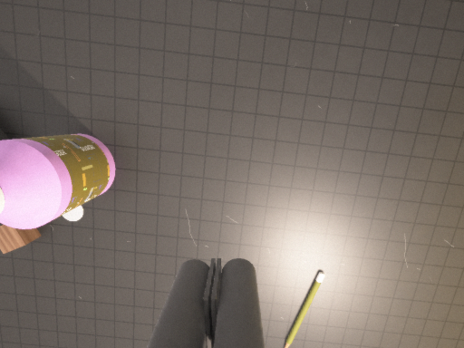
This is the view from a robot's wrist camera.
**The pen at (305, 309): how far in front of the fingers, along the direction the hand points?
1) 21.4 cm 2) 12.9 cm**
1) 21.4 cm

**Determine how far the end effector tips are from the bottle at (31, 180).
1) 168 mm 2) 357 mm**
1) 168 mm

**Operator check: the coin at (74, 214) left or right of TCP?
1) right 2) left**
2) left

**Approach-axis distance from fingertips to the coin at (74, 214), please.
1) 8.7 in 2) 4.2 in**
1) 8.7 in

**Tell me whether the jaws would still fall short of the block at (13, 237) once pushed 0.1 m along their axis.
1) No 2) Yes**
2) Yes

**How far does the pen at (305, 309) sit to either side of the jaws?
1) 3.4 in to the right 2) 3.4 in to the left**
1) 3.4 in to the right

